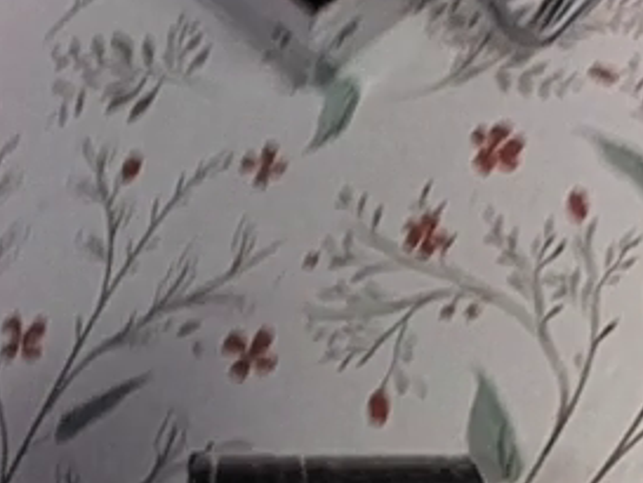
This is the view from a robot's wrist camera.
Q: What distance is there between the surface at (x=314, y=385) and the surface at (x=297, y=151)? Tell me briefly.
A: The distance separating the surface at (x=314, y=385) and the surface at (x=297, y=151) is roughly 0.068 meters.
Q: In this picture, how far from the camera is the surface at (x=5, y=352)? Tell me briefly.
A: The z-distance from the camera to the surface at (x=5, y=352) is 0.205 meters.
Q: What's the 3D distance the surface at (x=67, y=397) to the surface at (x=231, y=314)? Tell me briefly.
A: The straight-line distance between the surface at (x=67, y=397) and the surface at (x=231, y=314) is 0.049 meters.
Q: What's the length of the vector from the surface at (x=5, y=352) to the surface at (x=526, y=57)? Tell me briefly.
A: The estimated distance from the surface at (x=526, y=57) to the surface at (x=5, y=352) is 0.179 meters.
